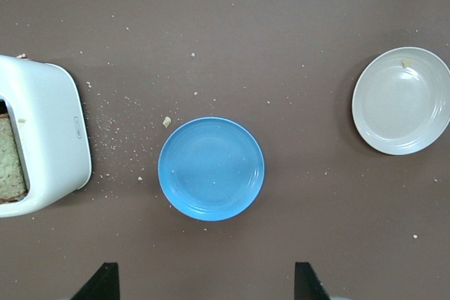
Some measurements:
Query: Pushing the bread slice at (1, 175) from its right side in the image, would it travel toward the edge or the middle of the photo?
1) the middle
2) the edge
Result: 2
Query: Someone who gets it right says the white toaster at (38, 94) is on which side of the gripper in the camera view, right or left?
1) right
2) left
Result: 2
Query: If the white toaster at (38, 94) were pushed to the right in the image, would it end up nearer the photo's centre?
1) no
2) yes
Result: 2
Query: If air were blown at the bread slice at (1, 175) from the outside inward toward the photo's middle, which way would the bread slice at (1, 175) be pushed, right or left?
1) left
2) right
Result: 2
